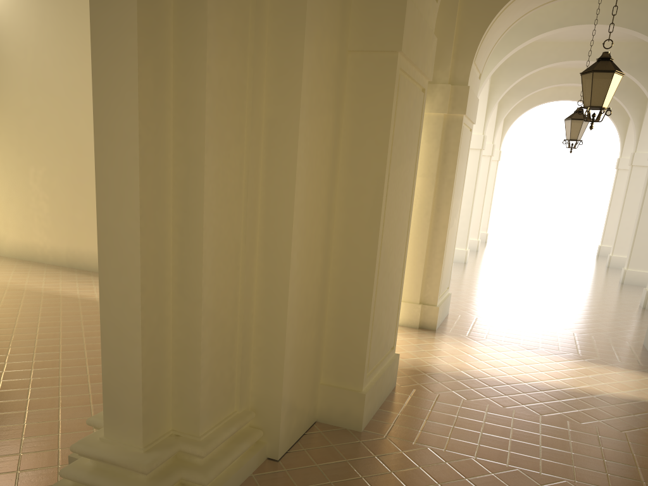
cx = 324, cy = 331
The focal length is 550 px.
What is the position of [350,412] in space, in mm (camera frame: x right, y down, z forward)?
(276, 829, 5683)

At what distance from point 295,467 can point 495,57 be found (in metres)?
12.0

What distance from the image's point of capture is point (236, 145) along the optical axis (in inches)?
159

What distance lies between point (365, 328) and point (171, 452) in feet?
7.40

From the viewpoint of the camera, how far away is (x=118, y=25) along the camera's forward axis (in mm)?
3314

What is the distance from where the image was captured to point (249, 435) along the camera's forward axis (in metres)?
4.81

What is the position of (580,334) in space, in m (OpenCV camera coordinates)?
(4.78, 0.06, 10.33)

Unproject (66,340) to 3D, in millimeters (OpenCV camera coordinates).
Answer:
(-3586, 121, 7706)

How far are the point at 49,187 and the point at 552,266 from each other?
1553 centimetres

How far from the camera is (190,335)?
408cm

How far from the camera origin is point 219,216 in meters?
4.00

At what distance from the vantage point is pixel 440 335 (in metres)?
9.47

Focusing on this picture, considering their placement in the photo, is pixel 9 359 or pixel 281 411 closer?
pixel 281 411

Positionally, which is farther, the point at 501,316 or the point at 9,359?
the point at 501,316

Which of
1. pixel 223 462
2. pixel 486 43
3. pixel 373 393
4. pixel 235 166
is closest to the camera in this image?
pixel 235 166

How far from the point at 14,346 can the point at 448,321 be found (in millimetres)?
7196

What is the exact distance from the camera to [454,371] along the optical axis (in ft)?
25.5

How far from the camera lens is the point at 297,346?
4.97 m

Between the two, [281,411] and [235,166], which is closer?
[235,166]

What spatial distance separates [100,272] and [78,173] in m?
9.26

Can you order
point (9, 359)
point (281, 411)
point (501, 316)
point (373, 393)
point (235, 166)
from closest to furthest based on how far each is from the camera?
point (235, 166)
point (281, 411)
point (373, 393)
point (9, 359)
point (501, 316)

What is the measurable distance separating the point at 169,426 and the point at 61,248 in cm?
969

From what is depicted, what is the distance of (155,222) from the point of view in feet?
12.3
